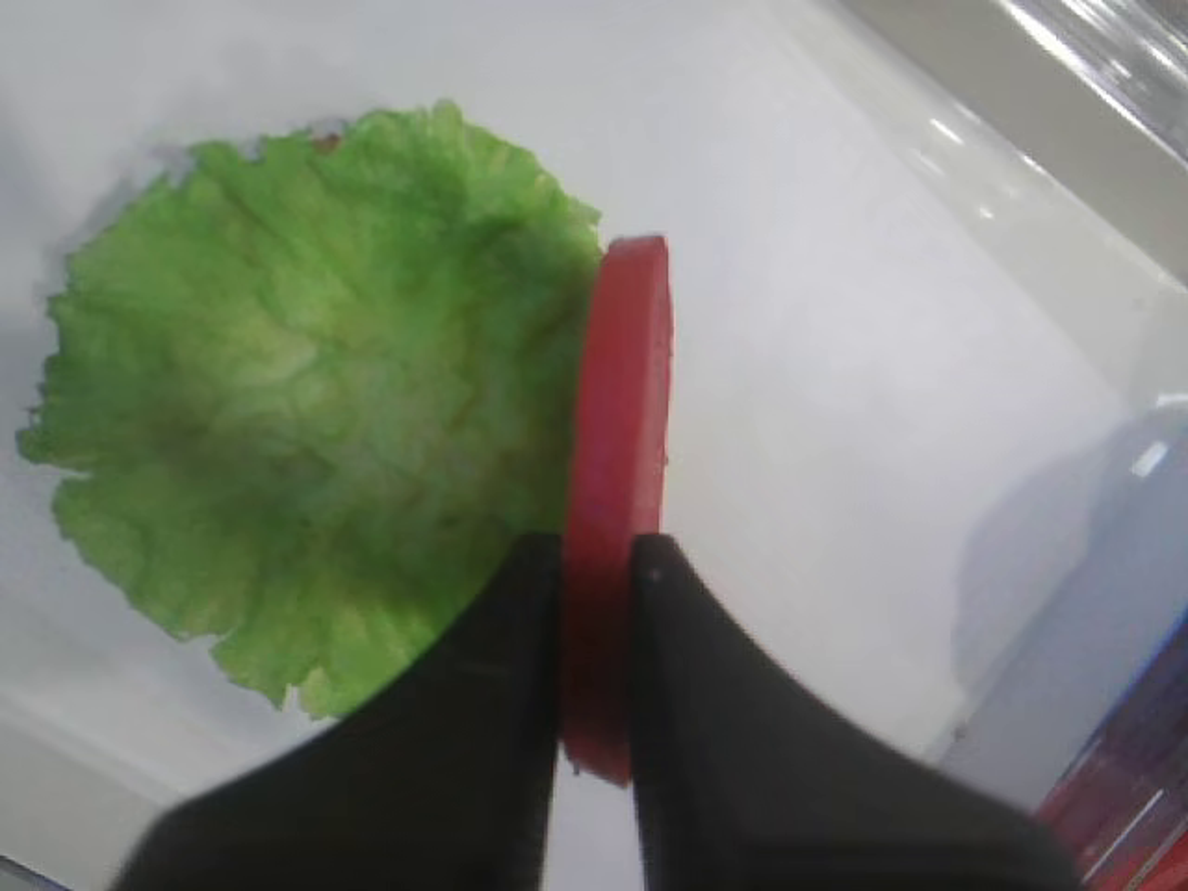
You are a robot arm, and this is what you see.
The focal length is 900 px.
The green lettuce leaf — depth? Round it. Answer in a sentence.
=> The camera is separated from the green lettuce leaf by 0.18 metres.
